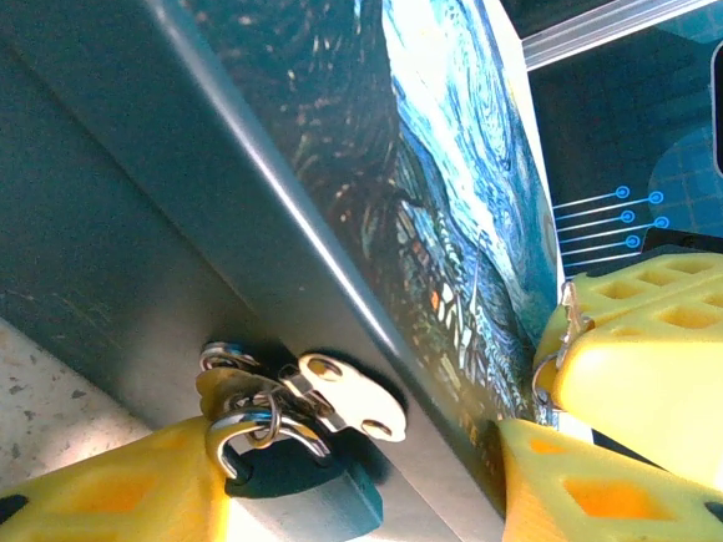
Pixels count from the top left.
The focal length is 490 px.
Operator: The padlock at (308,492) vs the spot at (201,172), which is nearer the lens?
Options: the spot at (201,172) | the padlock at (308,492)
Robot: the spot at (201,172)
Operator: Please report the distance between the lens and the spot at (337,430).
Options: 80 mm | 127 mm
Robot: 80 mm
Operator: How do the spot at (656,66) and the hasp at (348,391) compare, which is closer to the camera?
Options: the hasp at (348,391) | the spot at (656,66)
Robot: the hasp at (348,391)
Operator: Does the spot at (631,231) lie farther from the camera than the spot at (413,332)?
Options: Yes | No
Robot: Yes
Operator: I'd like to know which is nearer the camera: the spot at (312,15) or the spot at (721,212).
Options: the spot at (312,15) | the spot at (721,212)
Robot: the spot at (312,15)
Operator: Any idea how far the spot at (337,430) is from the hasp at (348,391)?
Robot: 17 mm
Operator: What's the distance between the spot at (656,66) and the spot at (631,231)?
Options: 500 mm | 115 mm | 240 mm
Robot: 240 mm
